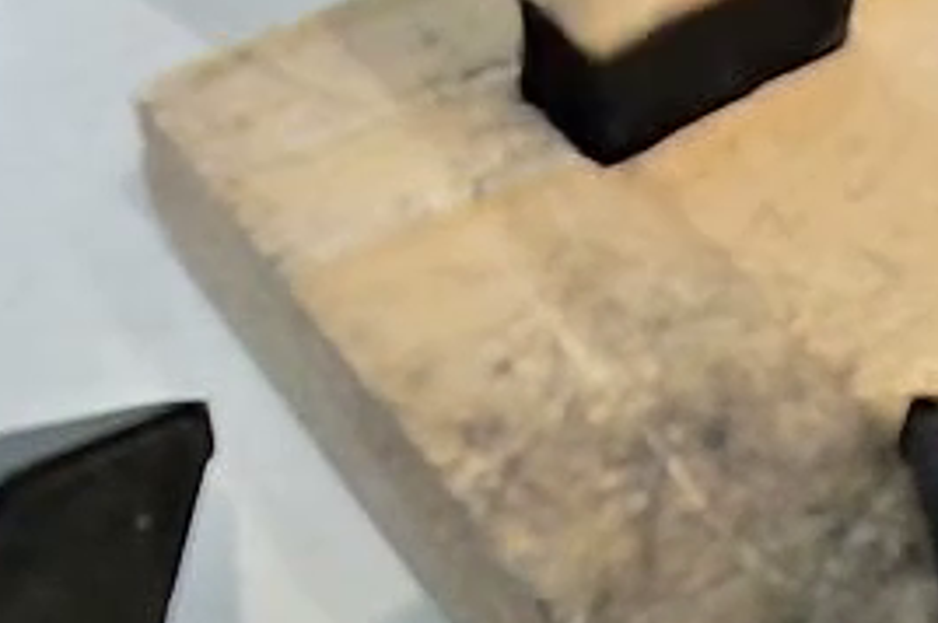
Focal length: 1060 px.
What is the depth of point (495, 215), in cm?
10.4
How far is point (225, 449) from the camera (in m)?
0.12
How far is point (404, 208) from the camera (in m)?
0.10
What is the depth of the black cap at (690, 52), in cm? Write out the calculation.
True span ≈ 3.8 cm
Edges: (519, 86), (849, 22)
Span in pixels = sqrt((849 - 519)^2 + (86 - 22)^2) = 336 px
Depth = focal length * true span / span in pixels = 1060 * 3.8 / 336 = 12.0 cm
